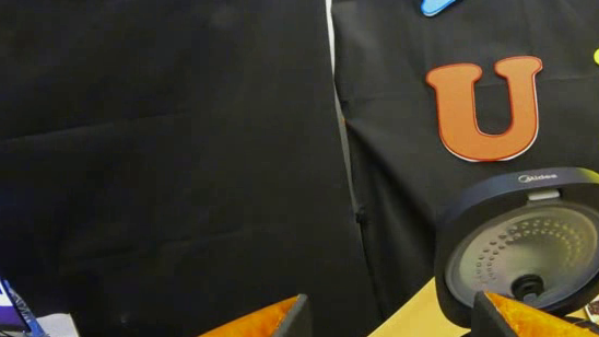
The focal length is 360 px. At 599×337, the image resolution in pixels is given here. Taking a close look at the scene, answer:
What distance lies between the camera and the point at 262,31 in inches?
34.74

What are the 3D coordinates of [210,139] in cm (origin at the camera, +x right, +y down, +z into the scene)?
(-21.8, -7.4, 82.5)

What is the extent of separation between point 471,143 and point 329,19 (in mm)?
638

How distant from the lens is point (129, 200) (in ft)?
2.37

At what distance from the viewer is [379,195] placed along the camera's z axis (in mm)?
1026

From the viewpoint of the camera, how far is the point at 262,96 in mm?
898

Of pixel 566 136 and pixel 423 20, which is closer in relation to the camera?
pixel 566 136

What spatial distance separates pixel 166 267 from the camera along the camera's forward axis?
764mm

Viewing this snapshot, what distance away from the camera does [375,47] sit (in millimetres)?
960

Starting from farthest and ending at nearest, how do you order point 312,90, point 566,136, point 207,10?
1. point 312,90
2. point 207,10
3. point 566,136

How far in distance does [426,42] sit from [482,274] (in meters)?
0.76

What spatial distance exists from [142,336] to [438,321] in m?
0.69

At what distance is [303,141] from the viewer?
3.176ft

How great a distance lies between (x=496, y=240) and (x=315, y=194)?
0.70 metres

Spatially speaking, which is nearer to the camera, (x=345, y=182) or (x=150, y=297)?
(x=150, y=297)

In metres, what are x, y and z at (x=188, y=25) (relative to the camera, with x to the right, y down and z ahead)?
(-0.296, -0.380, 0.770)

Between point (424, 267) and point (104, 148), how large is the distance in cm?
92.9

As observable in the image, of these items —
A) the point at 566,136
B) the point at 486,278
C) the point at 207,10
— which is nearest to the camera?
the point at 486,278

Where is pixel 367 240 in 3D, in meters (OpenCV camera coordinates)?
(0.210, 0.262, 1.084)

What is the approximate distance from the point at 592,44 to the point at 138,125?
42.21 inches

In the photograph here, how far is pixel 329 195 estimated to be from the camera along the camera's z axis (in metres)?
1.02

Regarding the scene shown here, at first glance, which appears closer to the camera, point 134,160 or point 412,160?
point 134,160

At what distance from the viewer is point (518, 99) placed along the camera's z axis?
705mm
